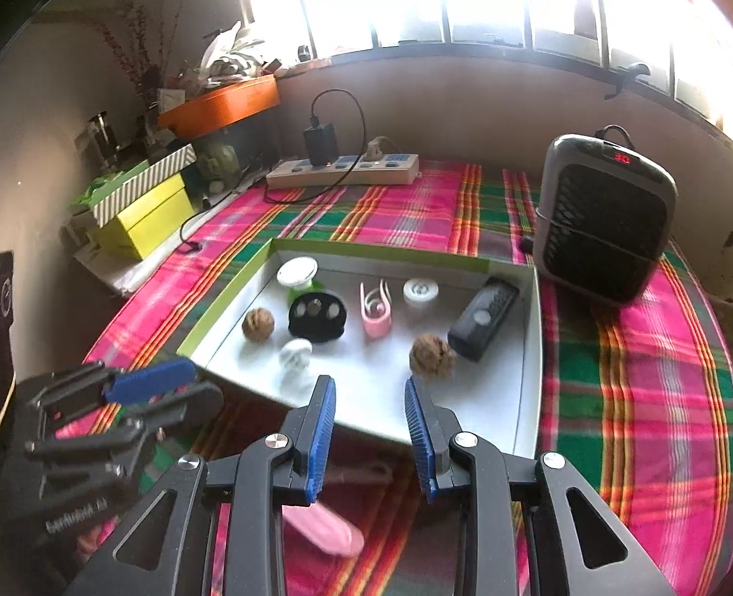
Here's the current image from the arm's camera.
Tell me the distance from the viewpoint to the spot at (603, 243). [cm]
Its depth is about 16.8 centimeters.
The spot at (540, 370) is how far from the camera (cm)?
Roughly 13.8 centimeters.
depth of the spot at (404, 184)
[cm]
Roughly 40.6 centimeters.
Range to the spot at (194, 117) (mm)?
It's 420 millimeters away.
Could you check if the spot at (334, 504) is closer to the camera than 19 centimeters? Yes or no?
yes
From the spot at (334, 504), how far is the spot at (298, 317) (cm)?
It's about 13.5 centimeters.
